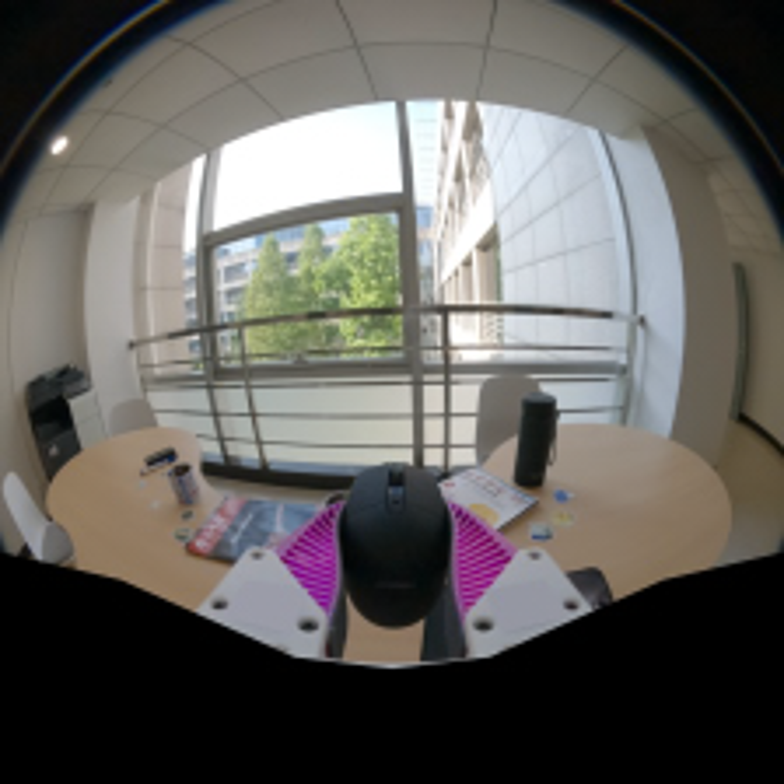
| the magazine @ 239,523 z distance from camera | 0.547m. |
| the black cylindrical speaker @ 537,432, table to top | 0.204m. |
